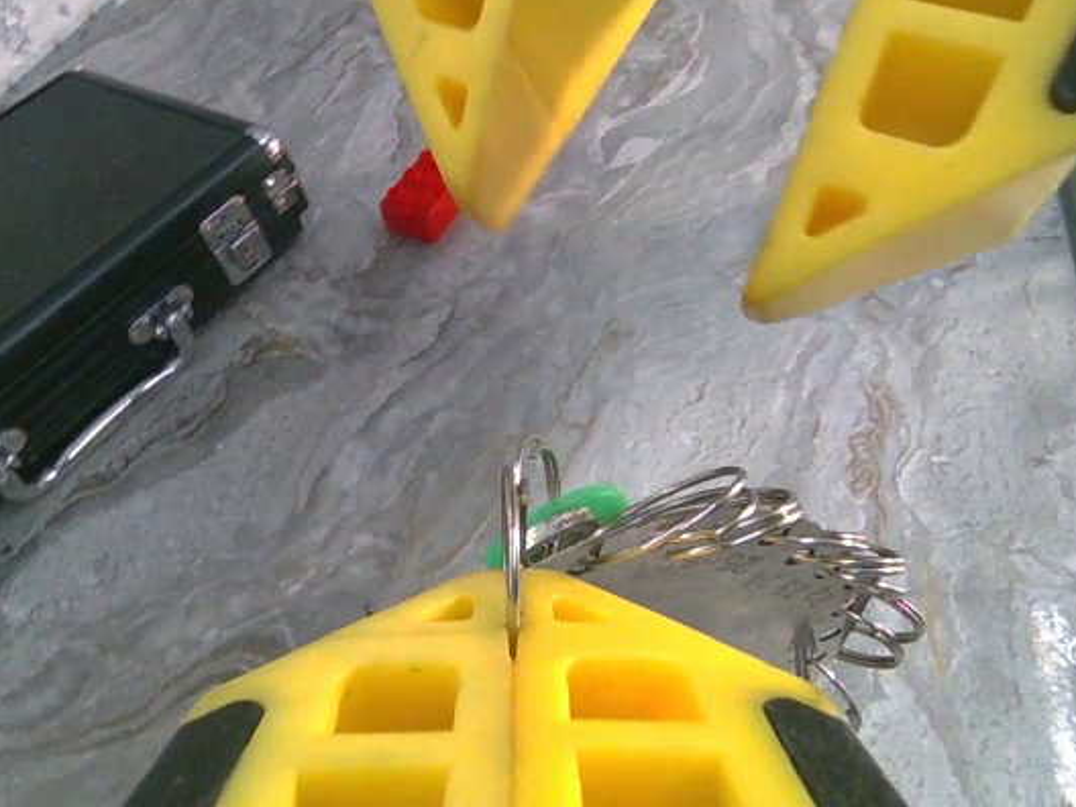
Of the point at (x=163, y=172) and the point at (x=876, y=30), the point at (x=163, y=172) is lower.
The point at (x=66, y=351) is 48 millimetres above the table.
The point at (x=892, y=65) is 227 millimetres above the table.
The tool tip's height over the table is 185 millimetres.
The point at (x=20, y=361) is 58 millimetres above the table.
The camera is 276 millimetres above the table.
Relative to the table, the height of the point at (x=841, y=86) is 226 millimetres.
